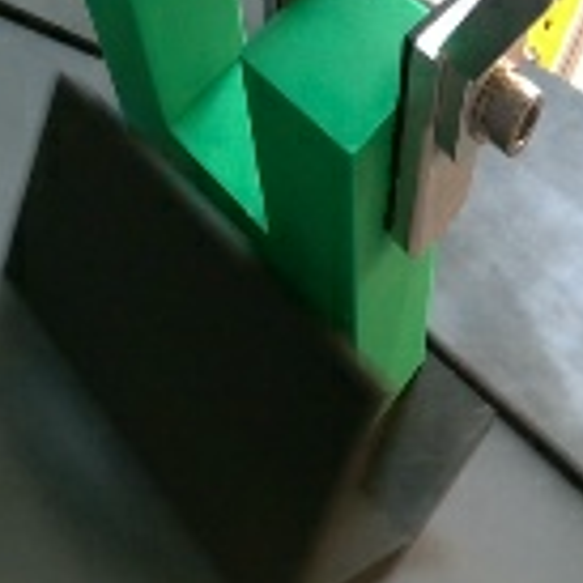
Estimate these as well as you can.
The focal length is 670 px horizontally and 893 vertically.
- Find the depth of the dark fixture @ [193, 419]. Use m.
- Roughly 0.154 m.
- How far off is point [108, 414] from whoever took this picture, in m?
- Depth: 0.171 m.
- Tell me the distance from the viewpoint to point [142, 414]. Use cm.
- Approximately 16.3 cm.
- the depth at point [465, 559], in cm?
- Depth: 21.1 cm.
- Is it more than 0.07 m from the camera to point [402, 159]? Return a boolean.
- true
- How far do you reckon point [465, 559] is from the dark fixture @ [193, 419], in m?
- I'd say 0.106 m.
